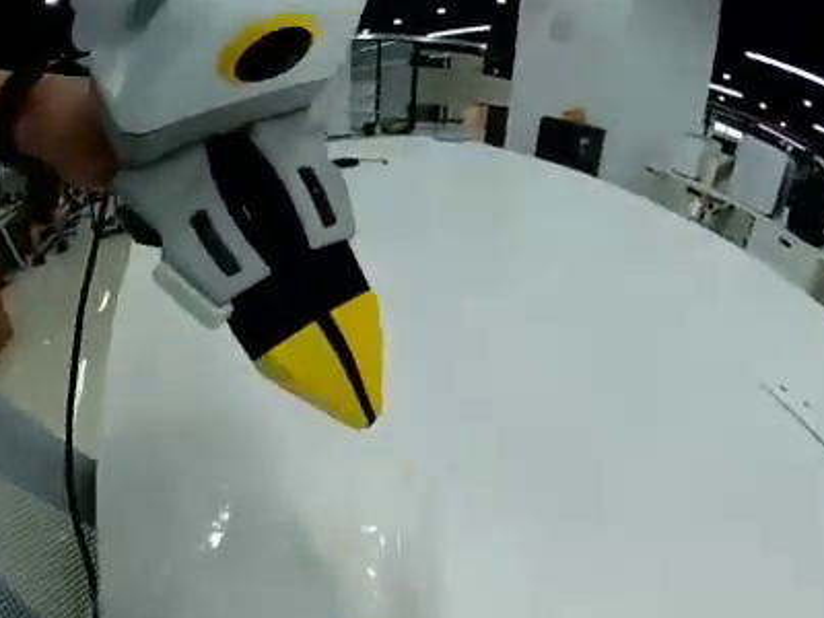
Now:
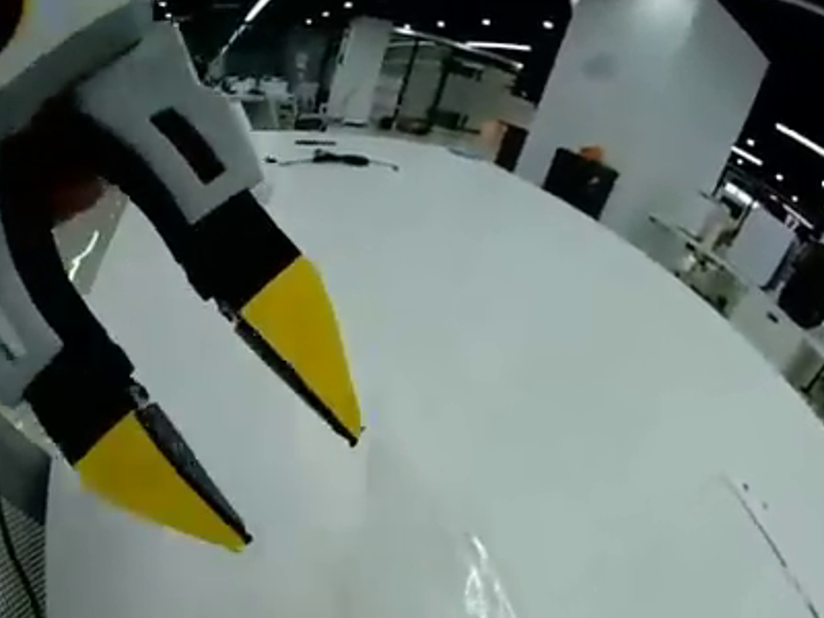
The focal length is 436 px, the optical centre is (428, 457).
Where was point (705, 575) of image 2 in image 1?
[762, 477]
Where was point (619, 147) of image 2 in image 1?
[598, 105]
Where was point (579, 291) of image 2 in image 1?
[587, 239]
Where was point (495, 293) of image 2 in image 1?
[505, 252]
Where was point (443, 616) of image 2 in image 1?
[505, 539]
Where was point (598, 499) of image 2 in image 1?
[641, 416]
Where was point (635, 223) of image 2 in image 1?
[634, 175]
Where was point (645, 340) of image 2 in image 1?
[661, 273]
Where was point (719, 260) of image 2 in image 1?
[723, 197]
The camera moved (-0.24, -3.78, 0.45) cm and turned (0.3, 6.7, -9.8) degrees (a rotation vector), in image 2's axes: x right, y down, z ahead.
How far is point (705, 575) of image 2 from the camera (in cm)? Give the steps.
In image 1: (762, 477)
Lens distortion: too large to triangulate
Depth by eye: about 29.6 cm
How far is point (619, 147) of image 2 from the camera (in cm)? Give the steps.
In image 1: (598, 105)
Lens distortion: too large to triangulate
Depth by eye: about 180.1 cm
